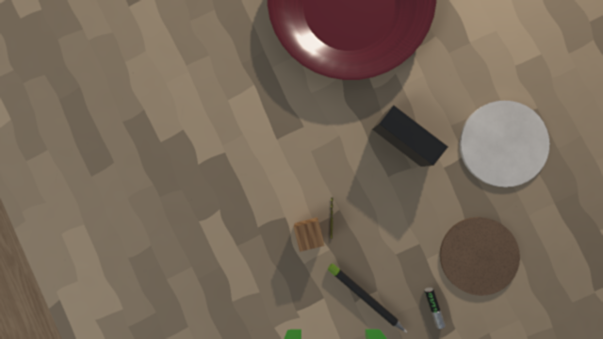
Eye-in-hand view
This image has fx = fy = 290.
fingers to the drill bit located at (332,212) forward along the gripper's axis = 210 millimeters
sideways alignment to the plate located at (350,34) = 39 millimeters right
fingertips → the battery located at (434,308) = 253 millimeters
